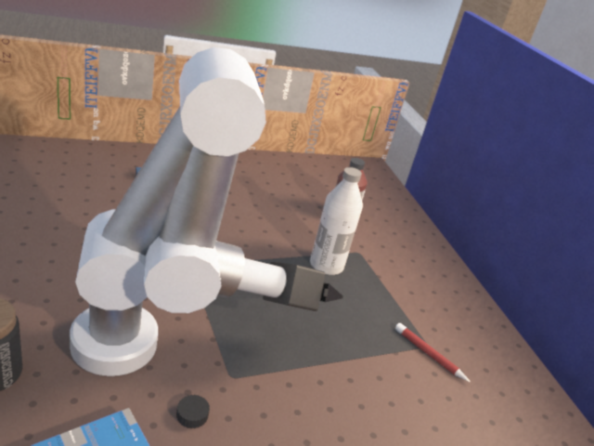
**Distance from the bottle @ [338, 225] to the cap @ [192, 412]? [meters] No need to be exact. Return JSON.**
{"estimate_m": 0.42}

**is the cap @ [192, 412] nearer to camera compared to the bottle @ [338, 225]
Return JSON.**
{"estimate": true}

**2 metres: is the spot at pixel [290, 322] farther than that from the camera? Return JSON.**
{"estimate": false}

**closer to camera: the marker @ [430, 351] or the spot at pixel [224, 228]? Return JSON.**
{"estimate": "marker @ [430, 351]"}

